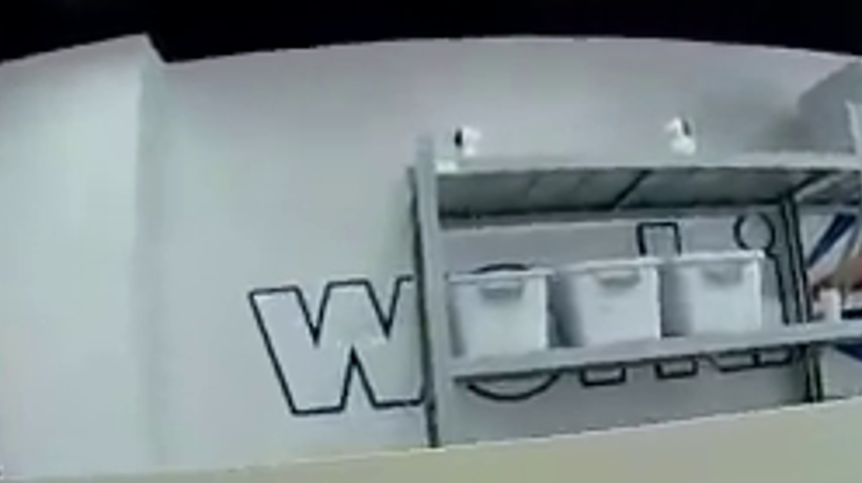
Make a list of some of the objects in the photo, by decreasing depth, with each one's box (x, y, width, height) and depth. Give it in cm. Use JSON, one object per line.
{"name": "white storage bin", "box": [660, 250, 105, 87], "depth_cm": 209.0}
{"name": "white storage bin", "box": [553, 257, 111, 90], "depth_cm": 207.1}
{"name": "white storage bin", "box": [448, 268, 105, 90], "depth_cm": 205.2}

